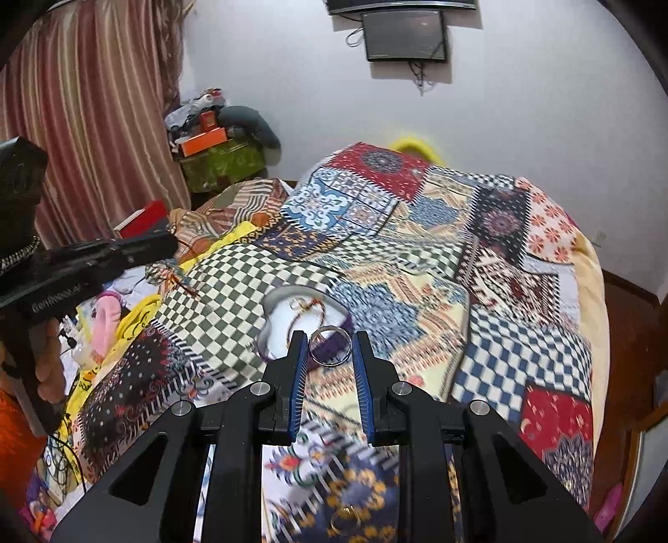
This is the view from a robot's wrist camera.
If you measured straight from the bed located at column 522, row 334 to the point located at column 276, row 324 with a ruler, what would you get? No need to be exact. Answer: 295 mm.
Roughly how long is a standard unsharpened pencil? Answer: About 19 centimeters
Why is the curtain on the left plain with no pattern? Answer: The curtain isn't plain; it has vertical stripes.
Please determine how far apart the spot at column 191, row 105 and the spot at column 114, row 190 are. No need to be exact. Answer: 779 mm.
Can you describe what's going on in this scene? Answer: A black two-fingered gripper reaches over a bed covered with a colorful patchwork-patterned cloth, where an open container and some rings lie. A striped curtain hangs at the left, and a dark screen is mounted on the pale wall behind. Another dark device and part of a person's hand show at the left edge.
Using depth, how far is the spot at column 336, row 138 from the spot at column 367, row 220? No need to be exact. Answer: 1110 mm.
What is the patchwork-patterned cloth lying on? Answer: The bed
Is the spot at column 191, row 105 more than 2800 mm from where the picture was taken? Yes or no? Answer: No.
